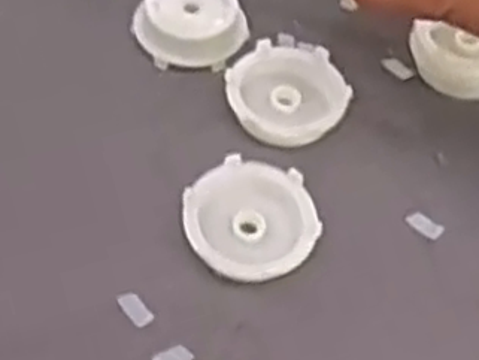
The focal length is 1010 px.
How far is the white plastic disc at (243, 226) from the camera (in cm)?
44.7
